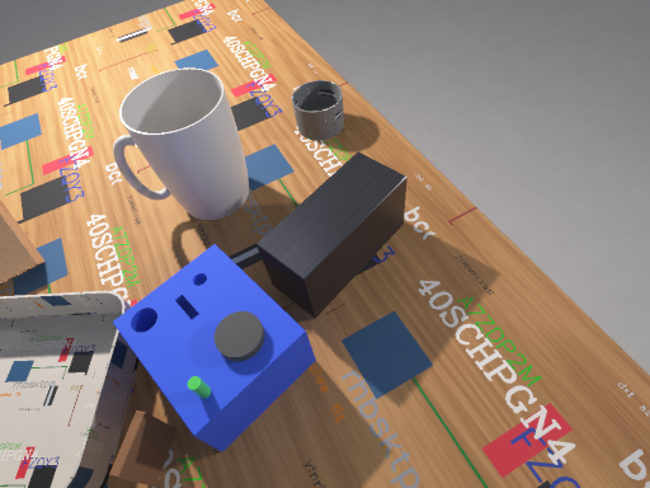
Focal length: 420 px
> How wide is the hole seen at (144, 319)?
Approximately 0.9 in.
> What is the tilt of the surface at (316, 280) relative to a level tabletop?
Approximately 90°.
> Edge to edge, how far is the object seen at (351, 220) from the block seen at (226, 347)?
Approximately 0.9 in.
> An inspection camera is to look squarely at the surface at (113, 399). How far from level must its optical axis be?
Approximately 0°.
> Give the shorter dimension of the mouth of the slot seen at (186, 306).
Approximately 0.3 in.
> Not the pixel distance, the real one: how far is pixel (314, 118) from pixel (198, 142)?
Approximately 6.8 in.
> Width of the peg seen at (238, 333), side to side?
Approximately 1.5 in.
